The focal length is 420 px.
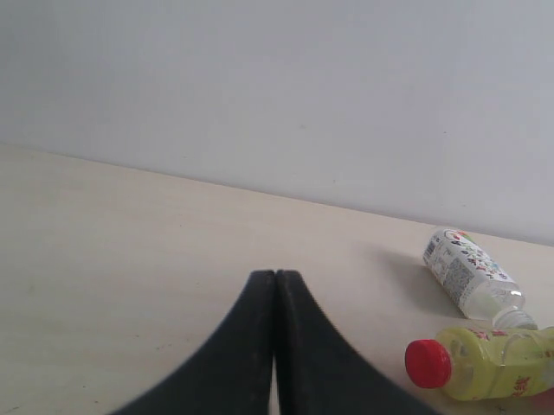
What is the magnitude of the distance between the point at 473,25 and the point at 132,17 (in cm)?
48.1

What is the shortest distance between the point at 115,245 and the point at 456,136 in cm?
54.3

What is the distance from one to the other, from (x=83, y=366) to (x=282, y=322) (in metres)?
0.30

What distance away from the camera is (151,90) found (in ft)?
2.08

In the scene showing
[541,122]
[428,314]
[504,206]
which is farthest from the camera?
[504,206]

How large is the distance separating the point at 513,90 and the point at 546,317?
339 millimetres

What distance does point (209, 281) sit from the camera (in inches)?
18.16

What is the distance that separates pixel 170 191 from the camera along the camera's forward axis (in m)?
0.63

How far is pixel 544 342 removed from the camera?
369 millimetres

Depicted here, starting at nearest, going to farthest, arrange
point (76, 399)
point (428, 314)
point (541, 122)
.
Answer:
point (76, 399)
point (428, 314)
point (541, 122)

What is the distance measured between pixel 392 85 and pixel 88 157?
0.48m

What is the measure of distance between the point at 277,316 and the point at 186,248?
0.43 meters

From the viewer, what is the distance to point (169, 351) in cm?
36.2

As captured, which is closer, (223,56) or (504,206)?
(223,56)

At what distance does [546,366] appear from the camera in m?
0.36

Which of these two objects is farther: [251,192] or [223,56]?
[251,192]

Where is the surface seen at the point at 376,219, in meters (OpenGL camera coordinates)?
(0.170, -0.052, -0.720)

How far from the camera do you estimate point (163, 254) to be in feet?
1.59

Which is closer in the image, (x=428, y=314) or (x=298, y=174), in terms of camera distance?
(x=428, y=314)

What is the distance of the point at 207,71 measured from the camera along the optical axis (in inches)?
24.65

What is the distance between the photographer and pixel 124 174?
65.1 centimetres

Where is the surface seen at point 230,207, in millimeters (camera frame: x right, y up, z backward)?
(-66, -28, -633)

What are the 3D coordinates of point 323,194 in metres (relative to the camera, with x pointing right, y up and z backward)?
(0.083, -0.012, -0.735)
